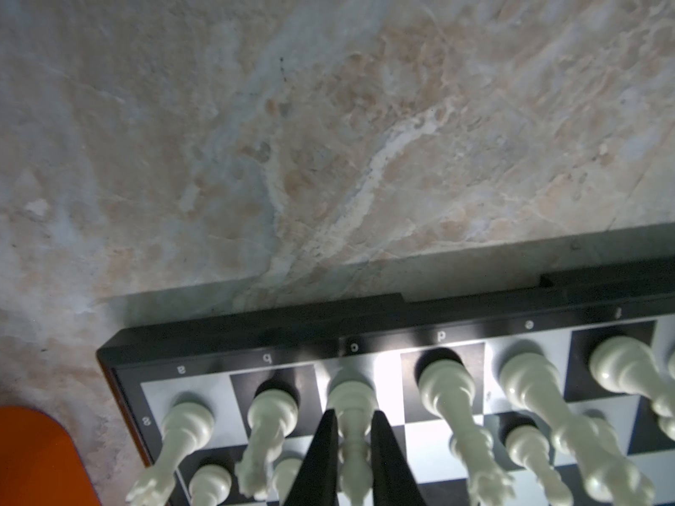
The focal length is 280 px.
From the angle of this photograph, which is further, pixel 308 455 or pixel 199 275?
pixel 199 275

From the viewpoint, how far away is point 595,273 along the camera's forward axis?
0.103 meters

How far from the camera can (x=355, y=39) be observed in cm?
9.1

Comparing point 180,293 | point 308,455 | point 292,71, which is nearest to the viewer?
point 308,455

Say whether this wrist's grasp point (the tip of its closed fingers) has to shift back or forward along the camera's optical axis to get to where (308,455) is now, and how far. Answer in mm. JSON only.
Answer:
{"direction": "back", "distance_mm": 20}

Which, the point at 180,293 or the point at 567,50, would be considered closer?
the point at 567,50

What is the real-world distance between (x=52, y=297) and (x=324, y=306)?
10.7 cm

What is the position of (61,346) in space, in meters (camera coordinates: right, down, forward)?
(-0.114, 0.037, 0.124)

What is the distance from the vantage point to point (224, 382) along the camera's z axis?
107 mm

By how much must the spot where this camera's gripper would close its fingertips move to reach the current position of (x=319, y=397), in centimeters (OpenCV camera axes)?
(-1.1, -0.1, 1.6)

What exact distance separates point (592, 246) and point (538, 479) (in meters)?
0.084

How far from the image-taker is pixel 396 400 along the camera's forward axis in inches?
4.25

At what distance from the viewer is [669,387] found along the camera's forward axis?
8.1 centimetres

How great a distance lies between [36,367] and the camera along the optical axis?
0.417 ft

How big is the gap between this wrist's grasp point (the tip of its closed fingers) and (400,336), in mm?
32

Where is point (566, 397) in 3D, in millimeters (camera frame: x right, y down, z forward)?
(91, 53, 106)

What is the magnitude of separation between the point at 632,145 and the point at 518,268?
55mm

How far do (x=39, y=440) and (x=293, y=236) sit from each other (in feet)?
0.453

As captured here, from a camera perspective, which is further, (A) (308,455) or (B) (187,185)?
(B) (187,185)

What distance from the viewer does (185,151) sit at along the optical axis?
0.102 metres

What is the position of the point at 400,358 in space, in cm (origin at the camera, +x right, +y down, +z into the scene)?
(2.3, 3.6, 10.3)

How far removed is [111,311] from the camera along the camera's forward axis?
11.9cm

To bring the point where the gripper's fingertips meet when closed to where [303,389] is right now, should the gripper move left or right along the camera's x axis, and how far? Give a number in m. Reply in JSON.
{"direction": "left", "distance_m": 0.017}

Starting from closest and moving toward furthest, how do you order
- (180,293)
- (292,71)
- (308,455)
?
(308,455), (292,71), (180,293)

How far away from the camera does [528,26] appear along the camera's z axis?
0.089 meters

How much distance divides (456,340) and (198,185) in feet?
0.349

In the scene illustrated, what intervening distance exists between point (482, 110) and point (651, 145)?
63mm
